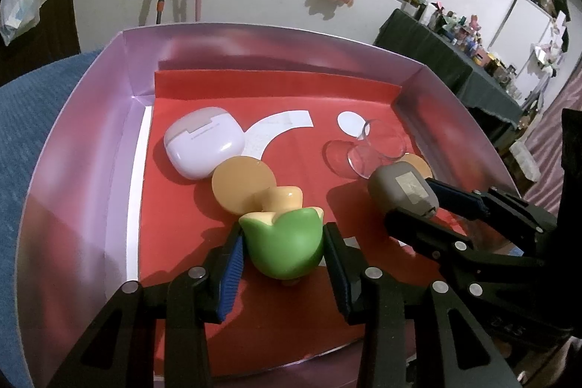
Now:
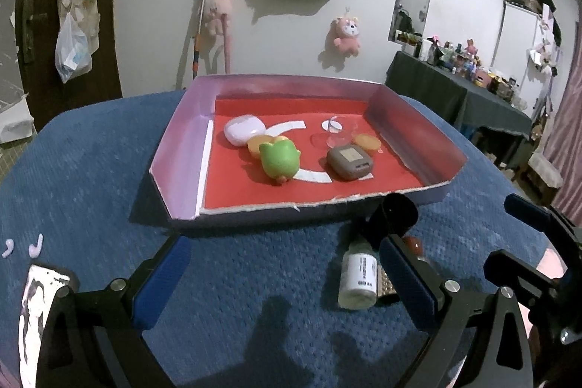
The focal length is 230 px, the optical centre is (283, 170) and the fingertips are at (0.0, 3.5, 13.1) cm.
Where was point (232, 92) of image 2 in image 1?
[188, 53]
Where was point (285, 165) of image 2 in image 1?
[299, 264]
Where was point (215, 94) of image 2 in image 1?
[157, 58]
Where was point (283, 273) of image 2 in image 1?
out of view
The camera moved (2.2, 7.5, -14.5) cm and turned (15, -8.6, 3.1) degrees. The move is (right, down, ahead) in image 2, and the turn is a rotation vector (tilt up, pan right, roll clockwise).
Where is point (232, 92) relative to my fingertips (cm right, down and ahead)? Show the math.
Same point in image 1: (188, 53)
Lens distortion: too large to triangulate
Estimated depth ~ 32.9 cm
Right of the camera ~ -7.7 cm
Down from the camera ~ -11.8 cm
Offset = (right, down, depth) - fingertips = (-7.7, -11.8, 32.9) - (0.0, 3.5, 13.1) = (-7.7, -15.3, 19.8) cm
If I closed now, would that point be between the fingertips? no
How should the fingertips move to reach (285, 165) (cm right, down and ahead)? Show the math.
Same point in image 1: (299, 264)
Lens distortion: small
Corrected for the turn = (299, 264) rotated by (-15, 8.6, -3.1) degrees = (348, 346)
Shift in y = 346 - 165 = 181 px
Pixels from centre = 346 - 170 = 176 px
Depth = (focal length * move down - pixels from centre * move ahead) / shift = (230 * 7.5 - 176 * (-14.5)) / 181 = (1725 - (-2552)) / 181 = 4277 / 181 = 23.6 cm
Right of the camera = (x - centre x) * depth / focal length = (285 - 283) * 23.6 / 230 = 0.2 cm
Down from the camera = (y - centre y) * depth / focal length = (165 - 170) * 23.6 / 230 = -0.5 cm
Offset = (right, down, depth) - fingertips = (0.2, -0.5, 23.6) - (0.0, 3.5, 13.1) = (0.2, -4.0, 10.5) cm
If I closed now, would that point be between the fingertips? no
